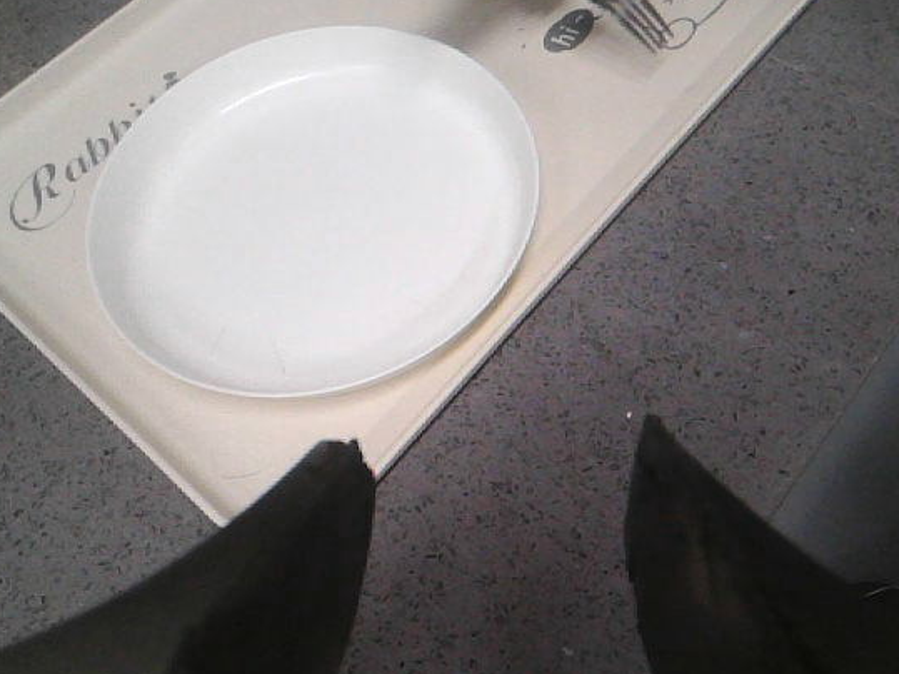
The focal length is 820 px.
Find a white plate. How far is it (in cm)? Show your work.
Position in the image: (319, 207)
Endpoints: (108, 315), (517, 110)
Span in pixels = √((517 − 108)² + (315 − 110)²) = 457 px
Actual span ≈ 18.2 cm
Depth = focal length × actual span ÷ span in pixels = 820 × 18.2 ÷ 457 = 32.7 cm
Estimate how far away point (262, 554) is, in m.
0.083
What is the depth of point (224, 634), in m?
0.072
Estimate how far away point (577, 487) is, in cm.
28.5
